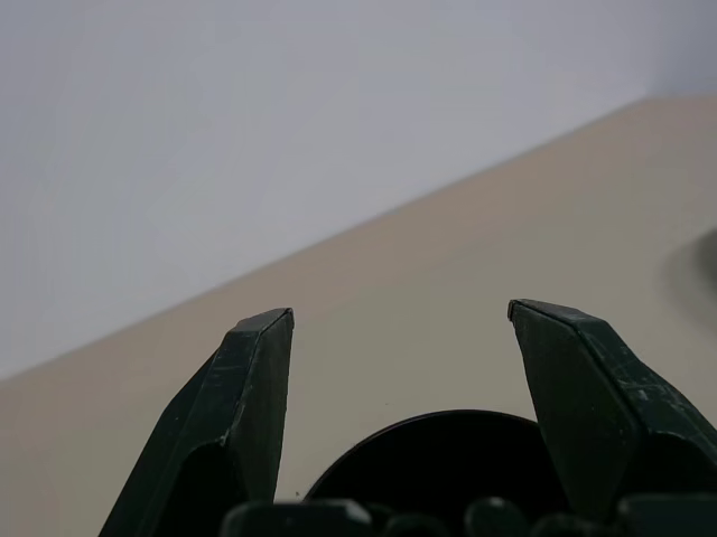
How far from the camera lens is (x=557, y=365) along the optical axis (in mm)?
81

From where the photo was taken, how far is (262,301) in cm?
49.6

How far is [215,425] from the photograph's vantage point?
60 millimetres

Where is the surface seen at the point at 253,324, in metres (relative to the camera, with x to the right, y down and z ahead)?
(-0.020, 0.010, 0.084)

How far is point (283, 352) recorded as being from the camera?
0.301 ft

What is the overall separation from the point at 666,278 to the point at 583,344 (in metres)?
0.320

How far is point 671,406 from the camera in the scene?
0.201 feet

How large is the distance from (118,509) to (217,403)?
1.7 centimetres

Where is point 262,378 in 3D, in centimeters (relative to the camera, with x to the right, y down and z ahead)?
(-1.6, 1.8, 7.3)

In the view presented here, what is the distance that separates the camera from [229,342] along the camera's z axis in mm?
75

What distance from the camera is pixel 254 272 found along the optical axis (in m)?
0.567

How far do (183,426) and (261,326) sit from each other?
24mm

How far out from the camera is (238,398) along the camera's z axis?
6.4 cm

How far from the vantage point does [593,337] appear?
73mm

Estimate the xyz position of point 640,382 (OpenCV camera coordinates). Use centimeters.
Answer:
(4.1, 1.6, 6.5)
